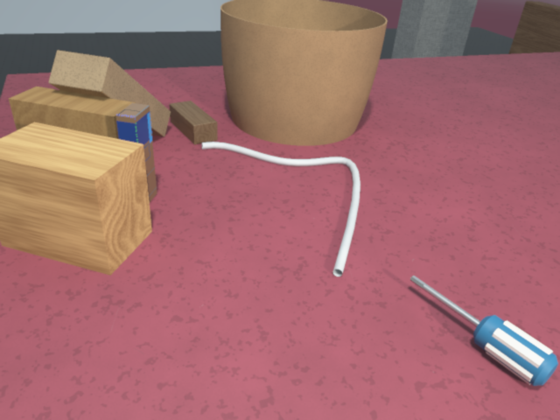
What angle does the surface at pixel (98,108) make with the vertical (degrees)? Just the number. 90
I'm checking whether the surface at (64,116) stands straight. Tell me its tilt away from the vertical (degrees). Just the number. 0
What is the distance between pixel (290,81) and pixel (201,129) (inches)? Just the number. 4.0
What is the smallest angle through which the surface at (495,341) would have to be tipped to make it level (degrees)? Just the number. 68
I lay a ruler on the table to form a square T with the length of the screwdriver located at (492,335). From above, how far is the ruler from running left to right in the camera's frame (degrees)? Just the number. 41
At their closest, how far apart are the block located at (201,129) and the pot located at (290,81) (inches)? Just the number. 1.2
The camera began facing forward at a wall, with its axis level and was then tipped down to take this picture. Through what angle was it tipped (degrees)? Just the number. 33
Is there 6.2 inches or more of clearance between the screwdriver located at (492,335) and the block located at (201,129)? yes
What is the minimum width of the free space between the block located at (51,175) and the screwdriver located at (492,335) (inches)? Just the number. 7.4
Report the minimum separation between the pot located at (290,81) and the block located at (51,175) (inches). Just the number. 7.1
